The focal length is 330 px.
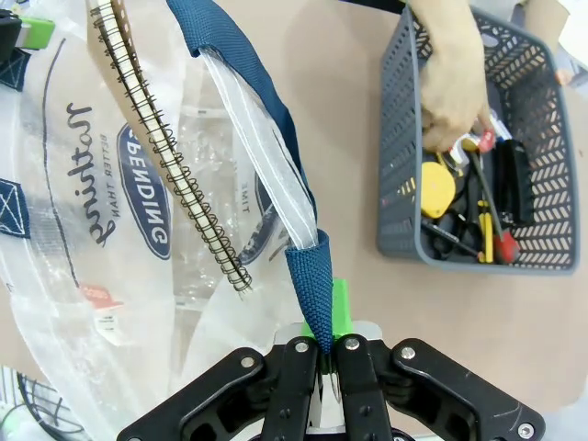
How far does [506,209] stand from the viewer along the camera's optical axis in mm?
353

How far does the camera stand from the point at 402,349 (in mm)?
99

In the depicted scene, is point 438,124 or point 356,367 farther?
point 438,124

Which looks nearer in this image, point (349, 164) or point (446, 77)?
point (446, 77)

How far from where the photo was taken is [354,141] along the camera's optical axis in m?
0.385

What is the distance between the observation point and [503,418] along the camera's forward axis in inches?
2.57

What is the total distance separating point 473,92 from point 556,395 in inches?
18.80

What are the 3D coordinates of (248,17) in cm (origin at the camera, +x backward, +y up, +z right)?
(-38.0, 27.8, -6.7)

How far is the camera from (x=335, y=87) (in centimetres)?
39.0

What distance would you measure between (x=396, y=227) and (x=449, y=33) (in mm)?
195

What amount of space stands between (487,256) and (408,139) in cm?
17.7

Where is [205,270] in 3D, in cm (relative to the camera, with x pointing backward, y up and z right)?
(-33.7, -4.5, -9.8)

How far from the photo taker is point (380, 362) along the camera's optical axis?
0.329 ft

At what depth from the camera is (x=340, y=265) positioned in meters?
0.364

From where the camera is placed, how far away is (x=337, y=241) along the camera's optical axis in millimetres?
366

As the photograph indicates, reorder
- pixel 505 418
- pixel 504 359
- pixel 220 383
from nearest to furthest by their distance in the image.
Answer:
pixel 505 418, pixel 220 383, pixel 504 359

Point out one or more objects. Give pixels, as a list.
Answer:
- shopping bag (120, 211)
- grey mesh basket (400, 185)
- tan spiral-bound notebook (170, 152)

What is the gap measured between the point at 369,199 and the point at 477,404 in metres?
0.314
